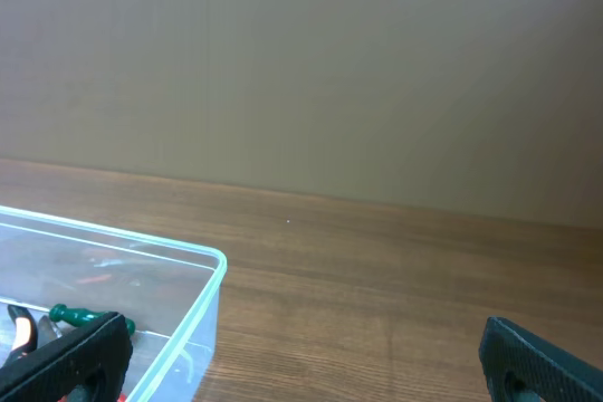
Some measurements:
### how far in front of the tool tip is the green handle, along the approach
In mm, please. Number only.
170

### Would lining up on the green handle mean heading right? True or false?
false

